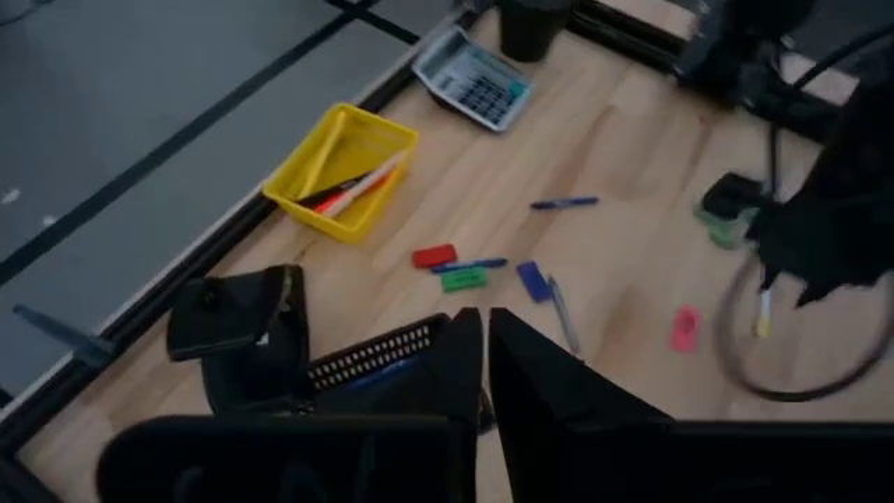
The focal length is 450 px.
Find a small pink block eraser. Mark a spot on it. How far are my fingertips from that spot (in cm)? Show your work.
Where the fingertips would meet: pixel (491, 334), depth ≈ 11.0 cm
Small pink block eraser: pixel (685, 340), depth ≈ 48.0 cm
Forward = object depth − fingertip depth = 48.0 − 11.0 = 37.0 cm
Right of the fingertips ≈ 24.1 cm
Down from the fingertips ≈ 7.1 cm
Total distance = √(forward² + right² + down²) = √(37.0² + 24.1² + 7.1²) = 44.7 cm
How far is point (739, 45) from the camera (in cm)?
62.4
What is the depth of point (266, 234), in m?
0.508
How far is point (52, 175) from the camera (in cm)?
149.4
